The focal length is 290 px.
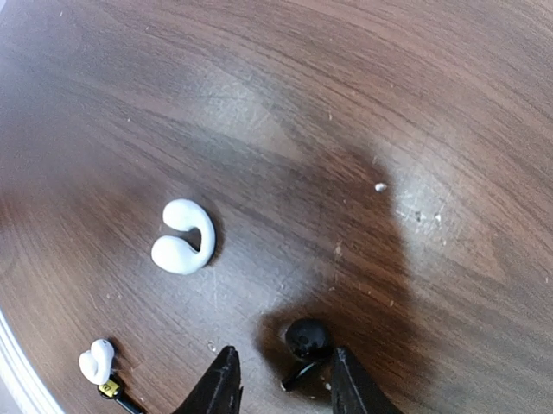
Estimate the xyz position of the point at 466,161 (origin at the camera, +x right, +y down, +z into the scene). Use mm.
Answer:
(61, -14, 82)

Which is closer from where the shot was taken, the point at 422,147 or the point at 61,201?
the point at 422,147

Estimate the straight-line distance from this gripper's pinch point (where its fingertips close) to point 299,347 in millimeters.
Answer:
7

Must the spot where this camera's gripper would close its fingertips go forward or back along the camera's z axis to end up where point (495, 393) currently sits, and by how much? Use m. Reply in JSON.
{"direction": "back", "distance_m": 0.018}

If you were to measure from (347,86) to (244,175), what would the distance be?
4.9 cm

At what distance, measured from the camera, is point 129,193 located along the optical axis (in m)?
0.12

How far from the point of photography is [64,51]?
156mm

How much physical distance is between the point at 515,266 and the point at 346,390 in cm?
6.9

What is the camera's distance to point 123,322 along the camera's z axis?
126mm

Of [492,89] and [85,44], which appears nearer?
[492,89]

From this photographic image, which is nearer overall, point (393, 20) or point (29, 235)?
point (393, 20)

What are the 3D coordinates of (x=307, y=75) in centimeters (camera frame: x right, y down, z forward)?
(1.0, -4.7, 9.9)

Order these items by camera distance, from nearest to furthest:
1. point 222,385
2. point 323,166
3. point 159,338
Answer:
point 222,385 → point 323,166 → point 159,338

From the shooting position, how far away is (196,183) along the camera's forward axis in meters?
0.11

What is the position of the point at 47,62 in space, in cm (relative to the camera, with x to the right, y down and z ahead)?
(-19.0, -11.6, 16.5)

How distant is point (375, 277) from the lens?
0.09 m

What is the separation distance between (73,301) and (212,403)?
136mm

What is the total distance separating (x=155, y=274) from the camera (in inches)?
4.67

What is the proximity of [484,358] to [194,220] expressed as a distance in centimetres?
11.8

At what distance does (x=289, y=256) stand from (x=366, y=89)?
0.06 metres

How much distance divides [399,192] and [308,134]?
0.120ft

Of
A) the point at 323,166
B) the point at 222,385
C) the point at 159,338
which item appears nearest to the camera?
the point at 222,385

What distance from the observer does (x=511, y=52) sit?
7.5 cm

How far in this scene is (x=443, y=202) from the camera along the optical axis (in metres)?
0.08

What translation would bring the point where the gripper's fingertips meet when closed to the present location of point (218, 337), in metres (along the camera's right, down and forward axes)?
(-0.027, -0.001, 0.016)

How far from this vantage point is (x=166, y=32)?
0.12 meters

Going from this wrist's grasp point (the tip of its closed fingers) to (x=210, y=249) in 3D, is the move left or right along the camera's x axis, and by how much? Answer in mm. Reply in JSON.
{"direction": "left", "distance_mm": 28}
